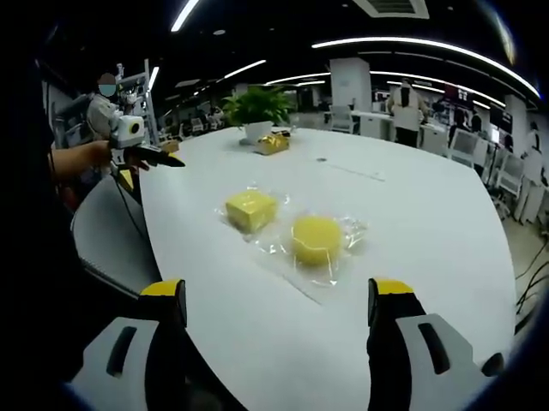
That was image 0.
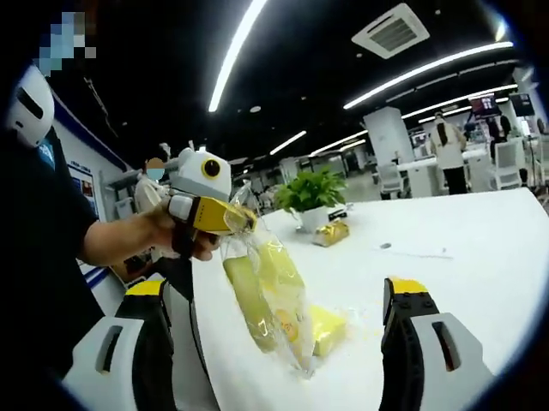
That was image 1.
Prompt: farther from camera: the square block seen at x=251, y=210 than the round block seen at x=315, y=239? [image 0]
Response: Yep

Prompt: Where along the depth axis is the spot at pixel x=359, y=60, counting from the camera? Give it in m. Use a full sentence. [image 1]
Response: The spot at pixel x=359, y=60 sits 2.2m from the camera.

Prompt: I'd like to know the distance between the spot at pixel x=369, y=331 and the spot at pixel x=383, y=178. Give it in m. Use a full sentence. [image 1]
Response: As the crow flies, the spot at pixel x=369, y=331 to the spot at pixel x=383, y=178 is 3.3m.

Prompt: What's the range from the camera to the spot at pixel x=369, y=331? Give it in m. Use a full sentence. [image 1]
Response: The spot at pixel x=369, y=331 is at a depth of 0.2m.

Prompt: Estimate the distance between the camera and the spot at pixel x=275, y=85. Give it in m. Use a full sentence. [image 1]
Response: Measured from the camera, the spot at pixel x=275, y=85 is 2.8m away.

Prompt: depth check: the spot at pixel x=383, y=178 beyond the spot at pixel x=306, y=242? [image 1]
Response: Yep

